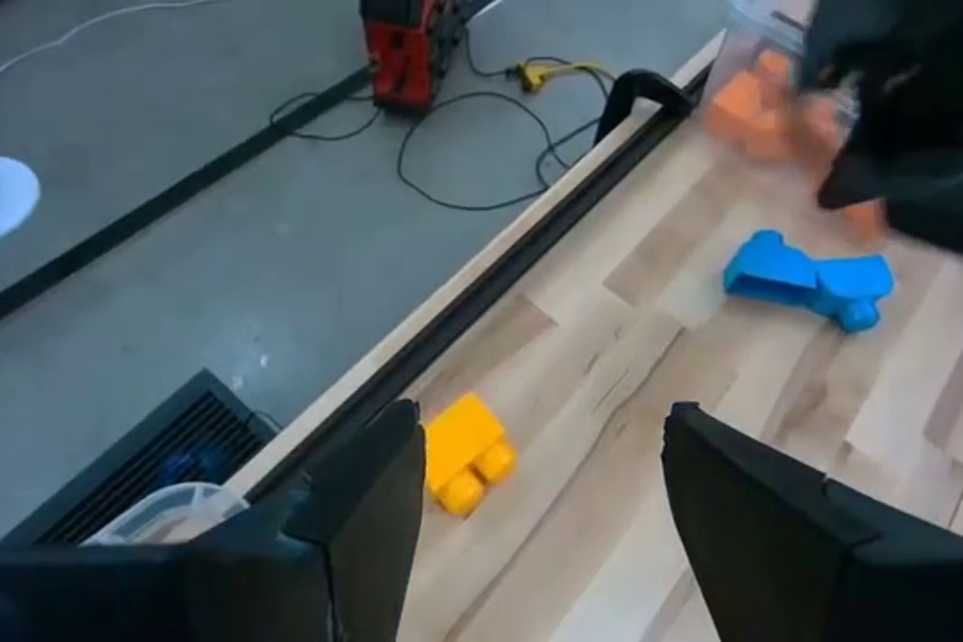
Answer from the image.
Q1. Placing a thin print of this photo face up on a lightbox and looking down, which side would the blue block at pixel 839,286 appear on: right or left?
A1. right

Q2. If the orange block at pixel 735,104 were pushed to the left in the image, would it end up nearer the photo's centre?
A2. yes

